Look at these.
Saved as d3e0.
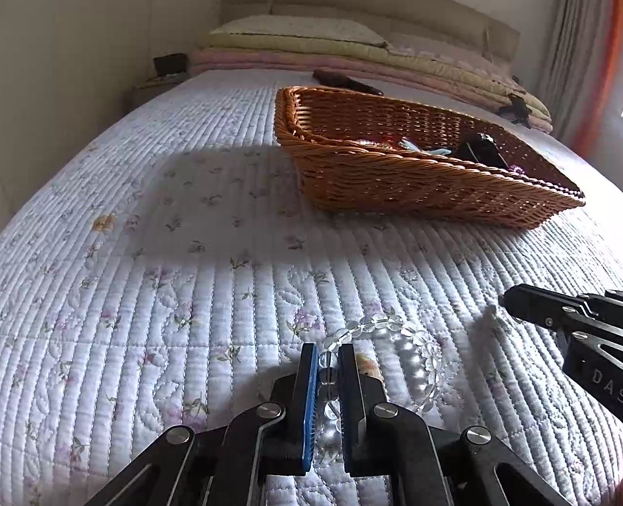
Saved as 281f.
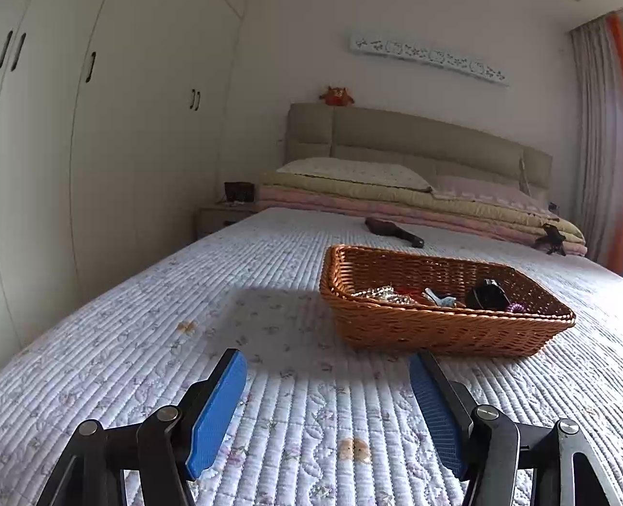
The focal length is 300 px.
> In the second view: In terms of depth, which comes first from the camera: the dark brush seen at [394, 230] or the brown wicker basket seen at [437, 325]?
brown wicker basket
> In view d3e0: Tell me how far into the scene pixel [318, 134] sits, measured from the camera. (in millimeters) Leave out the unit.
306
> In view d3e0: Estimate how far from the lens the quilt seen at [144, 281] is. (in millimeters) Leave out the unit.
151
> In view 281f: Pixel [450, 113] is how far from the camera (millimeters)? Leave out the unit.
1732
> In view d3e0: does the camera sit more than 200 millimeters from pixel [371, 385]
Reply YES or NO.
NO.
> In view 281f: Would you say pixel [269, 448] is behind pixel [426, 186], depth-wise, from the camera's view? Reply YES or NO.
NO.
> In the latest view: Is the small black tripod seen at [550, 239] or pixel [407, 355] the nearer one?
pixel [407, 355]
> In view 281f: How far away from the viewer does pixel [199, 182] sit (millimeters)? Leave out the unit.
1788
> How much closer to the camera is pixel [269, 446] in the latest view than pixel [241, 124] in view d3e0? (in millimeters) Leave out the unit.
205
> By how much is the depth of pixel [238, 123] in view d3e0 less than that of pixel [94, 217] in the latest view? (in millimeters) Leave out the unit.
594
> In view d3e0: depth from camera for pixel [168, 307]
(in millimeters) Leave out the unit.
140
